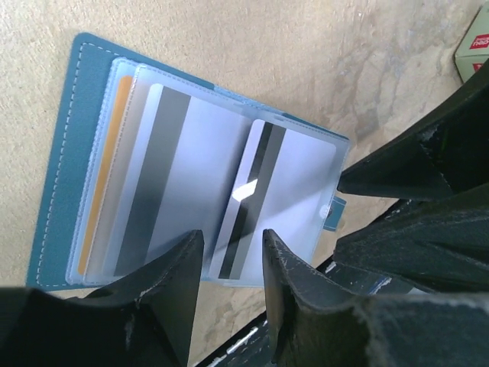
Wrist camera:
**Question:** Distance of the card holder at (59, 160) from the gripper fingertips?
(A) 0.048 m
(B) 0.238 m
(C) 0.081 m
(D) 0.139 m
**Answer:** C

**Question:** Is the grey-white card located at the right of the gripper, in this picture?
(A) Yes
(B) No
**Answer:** B

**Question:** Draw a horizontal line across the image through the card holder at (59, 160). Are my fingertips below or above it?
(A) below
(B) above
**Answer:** A

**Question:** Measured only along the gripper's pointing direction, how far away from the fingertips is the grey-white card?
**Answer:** 0.011 m

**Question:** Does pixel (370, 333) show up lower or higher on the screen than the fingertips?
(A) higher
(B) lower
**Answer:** B

